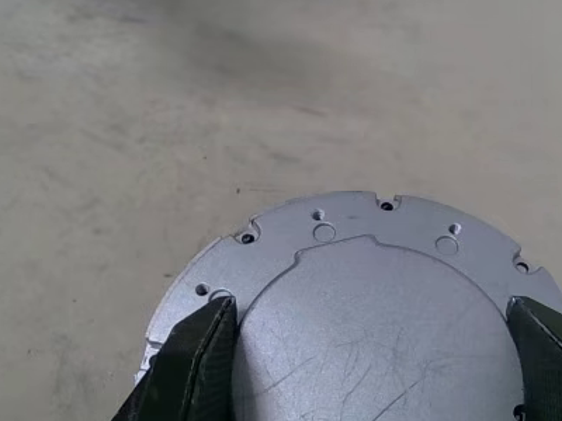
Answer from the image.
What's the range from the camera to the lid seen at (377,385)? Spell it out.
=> ninety-three millimetres
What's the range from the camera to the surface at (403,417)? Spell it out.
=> ninety millimetres
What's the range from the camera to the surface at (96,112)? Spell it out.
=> one hundred sixty-eight millimetres
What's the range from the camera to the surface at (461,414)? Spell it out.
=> ninety millimetres
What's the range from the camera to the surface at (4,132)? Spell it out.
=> one hundred sixty-one millimetres
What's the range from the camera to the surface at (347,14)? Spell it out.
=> one hundred ninety-seven millimetres
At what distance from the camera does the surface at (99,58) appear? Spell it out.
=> one hundred eighty-two millimetres
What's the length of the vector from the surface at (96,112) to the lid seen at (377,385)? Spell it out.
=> one hundred eighteen millimetres
